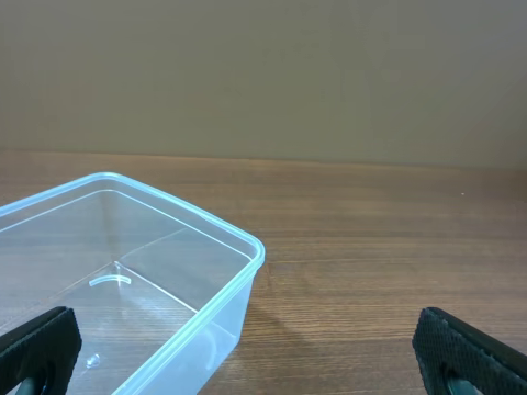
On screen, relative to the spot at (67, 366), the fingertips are higher.
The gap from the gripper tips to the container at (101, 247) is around 296 millimeters.
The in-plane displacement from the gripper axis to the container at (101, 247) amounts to 147 millimeters to the left and 126 millimeters down.
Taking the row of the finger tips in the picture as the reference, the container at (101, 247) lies above it.
